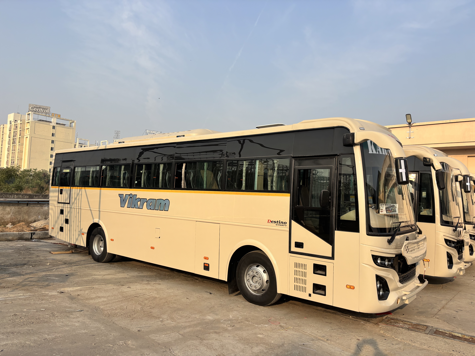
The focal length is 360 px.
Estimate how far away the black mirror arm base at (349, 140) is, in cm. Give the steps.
Edge pixels: (348, 132), (348, 146)
True size ≈ 21.6 cm
Size in pixels = 146 - 132 = 14 px
Depth = focal length * true size / size in pixels = 360 * 21.6 / 14 = 555.4 cm
